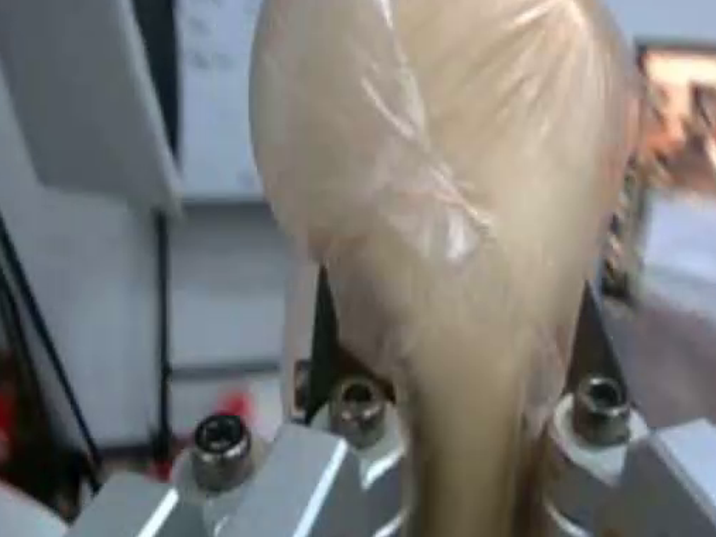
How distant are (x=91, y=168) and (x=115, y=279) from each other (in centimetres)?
116.7

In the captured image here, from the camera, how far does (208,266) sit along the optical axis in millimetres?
2872

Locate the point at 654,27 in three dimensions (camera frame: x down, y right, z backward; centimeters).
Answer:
(-88.8, 145.1, -326.6)

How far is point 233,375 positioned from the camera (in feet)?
9.574

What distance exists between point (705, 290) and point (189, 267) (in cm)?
266.1

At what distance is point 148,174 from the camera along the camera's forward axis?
1.550m

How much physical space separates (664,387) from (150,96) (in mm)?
1304

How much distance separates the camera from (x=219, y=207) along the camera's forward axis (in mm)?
2849

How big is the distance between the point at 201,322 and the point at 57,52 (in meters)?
1.471

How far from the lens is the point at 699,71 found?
48.73 inches

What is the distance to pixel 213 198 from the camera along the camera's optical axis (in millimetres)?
2637

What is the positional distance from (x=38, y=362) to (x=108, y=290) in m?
0.324

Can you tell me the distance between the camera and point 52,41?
59.70 inches

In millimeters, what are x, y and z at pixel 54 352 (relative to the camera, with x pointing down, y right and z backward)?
(231, -1136, -2597)

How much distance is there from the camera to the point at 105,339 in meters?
2.772

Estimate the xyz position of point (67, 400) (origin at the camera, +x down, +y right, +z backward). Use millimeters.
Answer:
(378, -1124, -2685)

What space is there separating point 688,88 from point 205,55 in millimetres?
1811

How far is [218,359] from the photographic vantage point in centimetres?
295.4
